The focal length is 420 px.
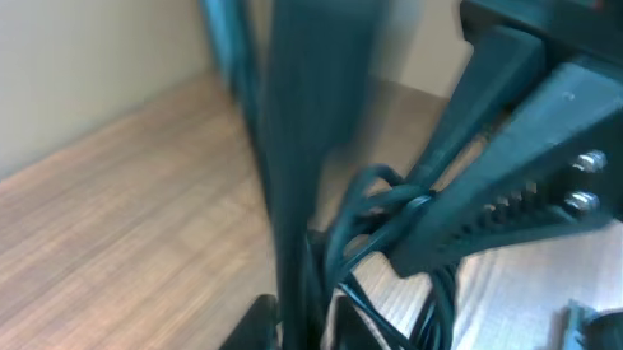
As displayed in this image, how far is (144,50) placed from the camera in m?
0.746

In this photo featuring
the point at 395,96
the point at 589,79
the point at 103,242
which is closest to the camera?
the point at 589,79

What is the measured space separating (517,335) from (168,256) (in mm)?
419

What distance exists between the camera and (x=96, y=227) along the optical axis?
54.6 centimetres

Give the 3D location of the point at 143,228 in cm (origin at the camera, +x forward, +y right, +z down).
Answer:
(54.8, -22.4, 7.1)

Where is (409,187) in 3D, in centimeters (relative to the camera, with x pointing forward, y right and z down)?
(12.9, 3.1, 0.4)

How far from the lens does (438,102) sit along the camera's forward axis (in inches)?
33.42

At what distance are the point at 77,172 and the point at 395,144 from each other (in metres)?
0.518

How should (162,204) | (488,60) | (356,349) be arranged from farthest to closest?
1. (162,204)
2. (488,60)
3. (356,349)

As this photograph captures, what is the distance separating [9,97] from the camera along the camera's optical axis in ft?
1.907

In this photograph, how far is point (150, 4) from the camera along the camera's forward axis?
717mm

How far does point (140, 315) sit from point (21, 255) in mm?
186

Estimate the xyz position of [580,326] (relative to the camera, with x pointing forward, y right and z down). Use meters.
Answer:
(0.453, 0.295, 0.166)

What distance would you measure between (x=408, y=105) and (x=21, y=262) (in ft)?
2.264

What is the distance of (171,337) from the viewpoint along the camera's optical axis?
0.436m

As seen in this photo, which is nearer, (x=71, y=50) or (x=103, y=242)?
(x=103, y=242)

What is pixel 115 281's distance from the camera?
0.483m

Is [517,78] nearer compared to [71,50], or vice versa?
[517,78]

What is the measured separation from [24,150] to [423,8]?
73.5 centimetres

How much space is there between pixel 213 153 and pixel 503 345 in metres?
0.489

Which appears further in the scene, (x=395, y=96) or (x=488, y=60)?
(x=395, y=96)

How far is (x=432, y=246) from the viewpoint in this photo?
129 mm

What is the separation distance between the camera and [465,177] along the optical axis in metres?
0.120
